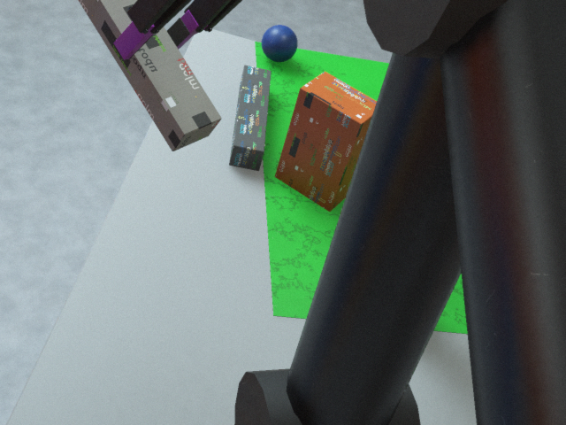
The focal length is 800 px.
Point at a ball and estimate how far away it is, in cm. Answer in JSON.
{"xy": [279, 43], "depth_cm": 126.9}
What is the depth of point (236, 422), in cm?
65.2
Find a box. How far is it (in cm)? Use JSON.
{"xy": [325, 140], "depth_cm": 101.8}
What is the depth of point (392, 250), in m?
0.454
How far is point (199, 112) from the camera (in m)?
0.718
